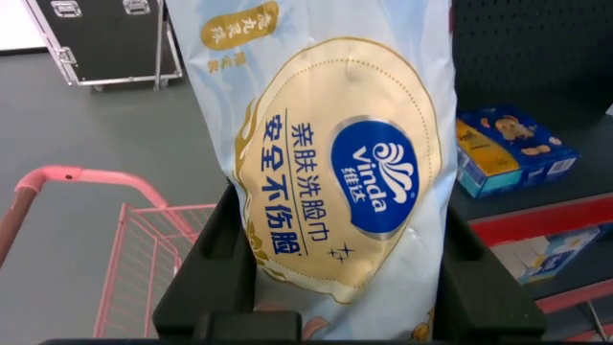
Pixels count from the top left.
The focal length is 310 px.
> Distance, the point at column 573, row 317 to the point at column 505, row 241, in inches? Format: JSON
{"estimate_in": 42.5}
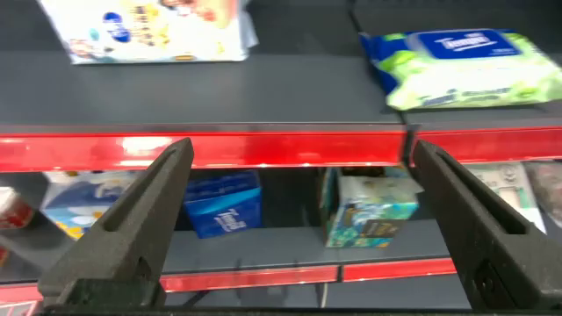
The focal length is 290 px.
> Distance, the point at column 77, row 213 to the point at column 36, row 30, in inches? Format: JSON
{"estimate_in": 11.5}
